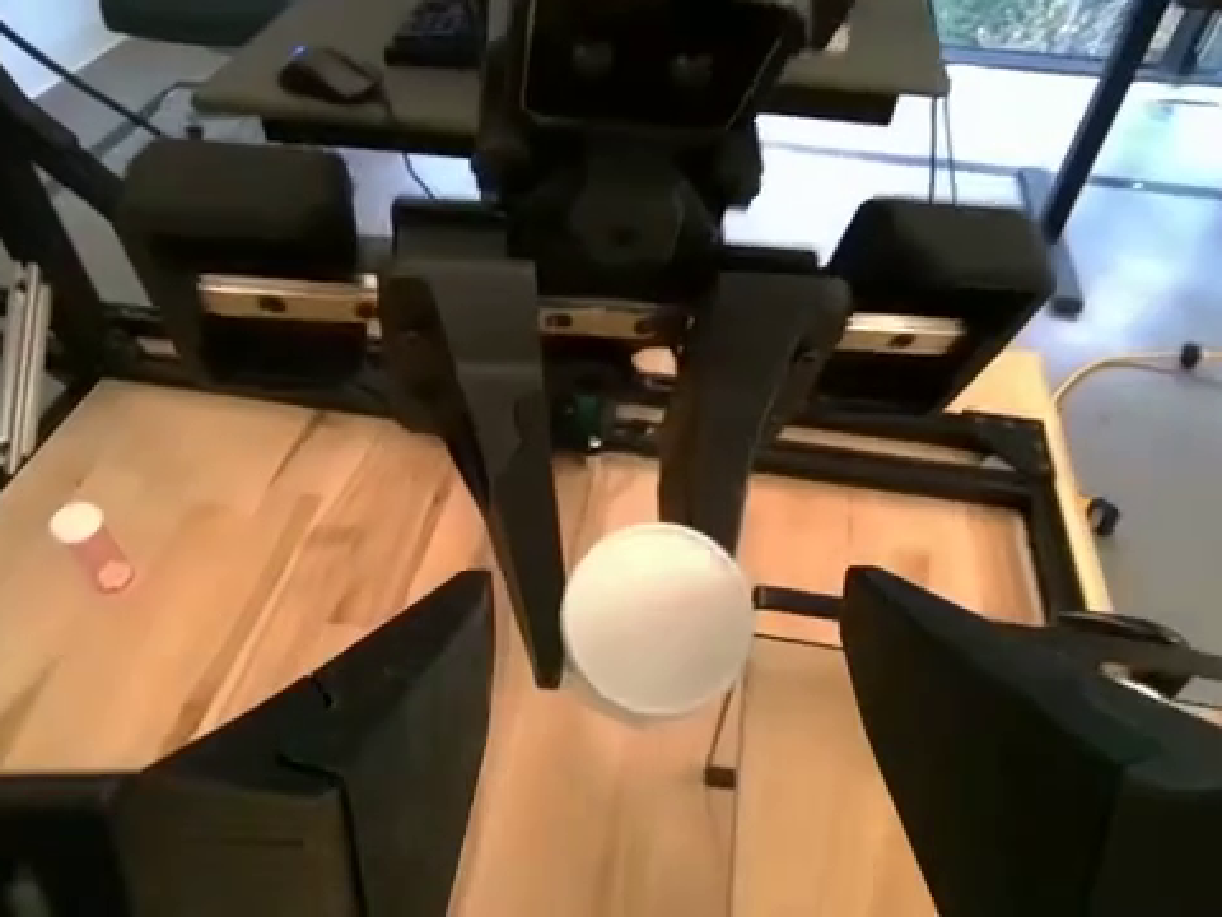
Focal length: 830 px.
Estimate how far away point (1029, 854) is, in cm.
6.9
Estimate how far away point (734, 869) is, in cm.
28.5
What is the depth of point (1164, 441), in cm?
183.3
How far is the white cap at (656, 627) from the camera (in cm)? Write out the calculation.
True size ~ 2.6 cm
Edge pixels: (656, 523), (656, 717)
Size in the image = 717 - 523 = 194 px
Distance from the camera = focal length * true size / size in the image = 830 * 2.6 / 194 = 11.1 cm
